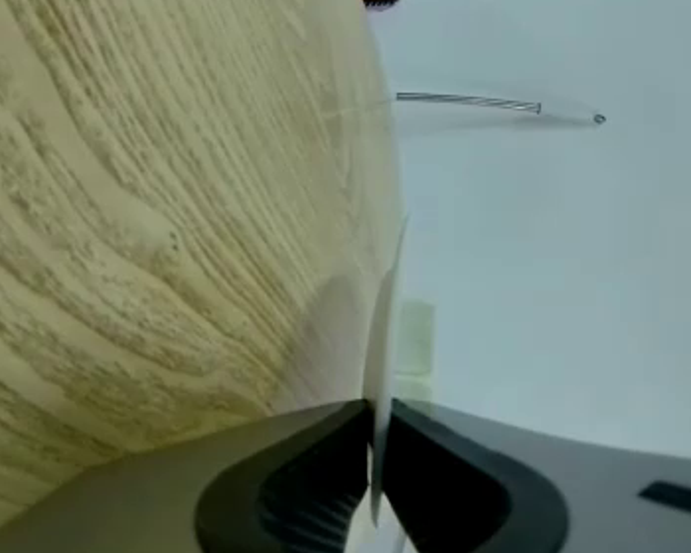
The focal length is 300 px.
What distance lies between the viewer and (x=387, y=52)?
646mm

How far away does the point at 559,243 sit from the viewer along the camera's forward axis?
24.55 inches

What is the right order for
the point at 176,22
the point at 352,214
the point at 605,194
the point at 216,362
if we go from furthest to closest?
the point at 605,194 > the point at 352,214 > the point at 216,362 > the point at 176,22

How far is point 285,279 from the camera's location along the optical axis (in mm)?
142

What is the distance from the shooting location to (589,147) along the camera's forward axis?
53.4 centimetres

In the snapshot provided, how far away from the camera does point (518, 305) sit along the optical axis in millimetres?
703

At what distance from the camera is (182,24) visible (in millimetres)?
66

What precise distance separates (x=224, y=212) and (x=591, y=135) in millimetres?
815

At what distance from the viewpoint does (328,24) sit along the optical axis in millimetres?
152

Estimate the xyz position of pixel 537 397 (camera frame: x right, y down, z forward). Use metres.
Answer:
(0.561, 0.370, 0.746)

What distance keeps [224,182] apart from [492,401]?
0.95 m

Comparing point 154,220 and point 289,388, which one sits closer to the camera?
point 154,220

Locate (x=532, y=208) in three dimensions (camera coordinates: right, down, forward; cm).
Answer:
(45.2, -16.4, 62.8)

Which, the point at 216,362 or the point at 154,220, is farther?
the point at 216,362

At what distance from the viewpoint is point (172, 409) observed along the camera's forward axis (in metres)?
0.08

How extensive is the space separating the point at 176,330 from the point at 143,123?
58 mm

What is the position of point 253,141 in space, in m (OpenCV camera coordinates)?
(-0.037, -0.053, 0.109)

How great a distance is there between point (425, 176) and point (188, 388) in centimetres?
72.3

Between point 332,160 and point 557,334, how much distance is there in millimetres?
798

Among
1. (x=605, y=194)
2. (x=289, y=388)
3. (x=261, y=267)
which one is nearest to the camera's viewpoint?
(x=261, y=267)

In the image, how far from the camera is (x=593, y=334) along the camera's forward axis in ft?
2.11

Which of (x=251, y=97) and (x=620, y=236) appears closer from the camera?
(x=251, y=97)

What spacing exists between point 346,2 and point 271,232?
195 millimetres
